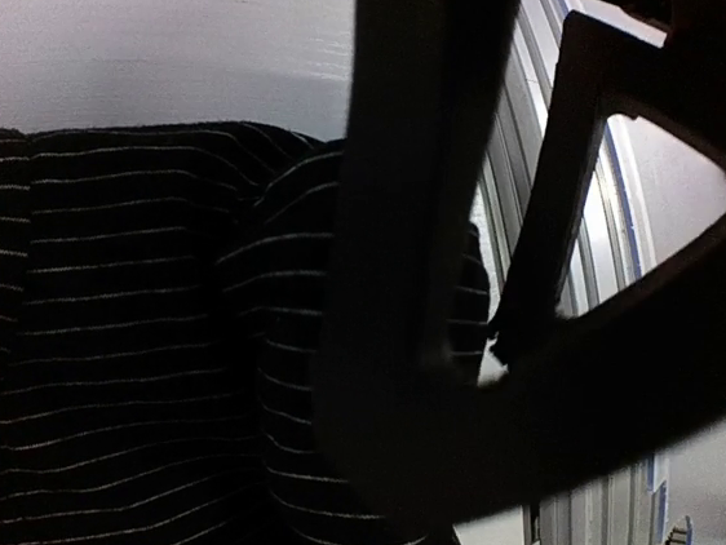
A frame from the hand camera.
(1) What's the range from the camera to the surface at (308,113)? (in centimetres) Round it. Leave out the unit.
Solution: 12
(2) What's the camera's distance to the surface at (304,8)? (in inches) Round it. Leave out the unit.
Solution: 5
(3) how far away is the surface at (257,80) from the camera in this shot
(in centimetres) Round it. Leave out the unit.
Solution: 11
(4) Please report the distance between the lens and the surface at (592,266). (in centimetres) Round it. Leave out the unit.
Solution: 16
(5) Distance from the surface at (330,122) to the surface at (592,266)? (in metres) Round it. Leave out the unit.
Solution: 0.12
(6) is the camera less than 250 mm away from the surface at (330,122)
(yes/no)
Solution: yes
